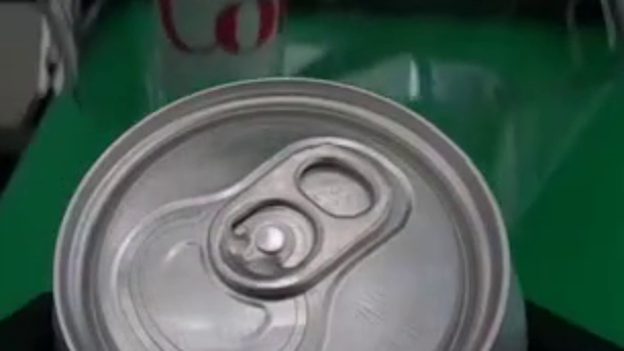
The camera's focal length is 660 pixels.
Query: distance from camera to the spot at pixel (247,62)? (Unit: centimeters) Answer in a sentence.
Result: The distance from the camera to the spot at pixel (247,62) is 33.0 centimetres.
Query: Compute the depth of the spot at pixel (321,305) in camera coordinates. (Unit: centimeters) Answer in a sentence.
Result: Relative to the camera, the spot at pixel (321,305) sits at a depth of 7.6 centimetres.
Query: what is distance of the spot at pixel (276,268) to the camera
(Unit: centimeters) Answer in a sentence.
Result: Measured from the camera, the spot at pixel (276,268) is 7.7 centimetres away.
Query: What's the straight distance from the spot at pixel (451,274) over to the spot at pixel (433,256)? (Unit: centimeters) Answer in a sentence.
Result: distance from the spot at pixel (451,274) to the spot at pixel (433,256) is roughly 0.3 centimetres
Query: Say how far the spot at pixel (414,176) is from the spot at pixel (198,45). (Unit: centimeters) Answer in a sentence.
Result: The real-world distance between the spot at pixel (414,176) and the spot at pixel (198,45) is approximately 25.2 centimetres.
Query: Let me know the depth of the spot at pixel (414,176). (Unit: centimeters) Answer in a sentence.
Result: The z-distance from the camera to the spot at pixel (414,176) is 8.7 centimetres.
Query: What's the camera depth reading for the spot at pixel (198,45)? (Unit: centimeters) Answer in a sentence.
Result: Relative to the camera, the spot at pixel (198,45) sits at a depth of 32.1 centimetres.
